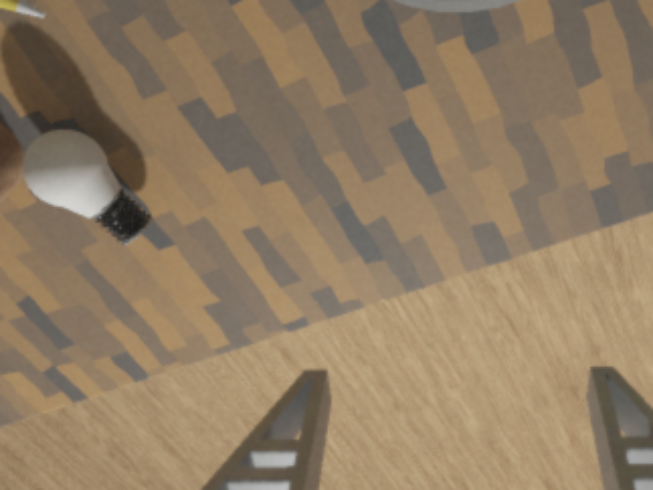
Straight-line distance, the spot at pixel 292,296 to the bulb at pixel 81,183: 10.2 cm.
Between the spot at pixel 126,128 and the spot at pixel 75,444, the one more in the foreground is the spot at pixel 126,128.
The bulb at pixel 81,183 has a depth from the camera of 29.2 cm.
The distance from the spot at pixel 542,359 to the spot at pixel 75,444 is 87.3 cm.
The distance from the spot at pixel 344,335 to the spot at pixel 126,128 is 92.3 cm.
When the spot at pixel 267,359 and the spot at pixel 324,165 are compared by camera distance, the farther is the spot at pixel 267,359.
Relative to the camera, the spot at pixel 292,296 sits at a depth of 34.4 cm.
